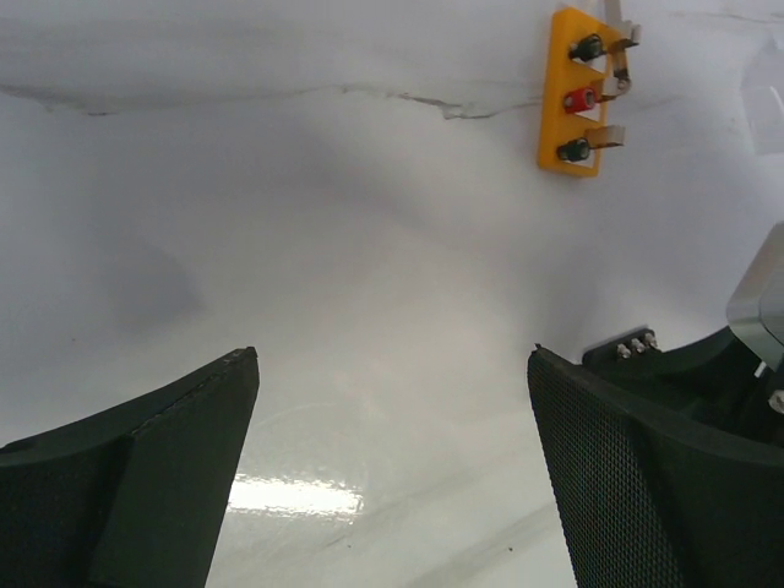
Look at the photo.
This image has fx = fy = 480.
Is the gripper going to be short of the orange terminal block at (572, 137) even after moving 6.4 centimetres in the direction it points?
Yes
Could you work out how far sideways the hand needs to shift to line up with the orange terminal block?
Right: 9.7 centimetres
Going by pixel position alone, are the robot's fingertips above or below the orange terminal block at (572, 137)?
Below
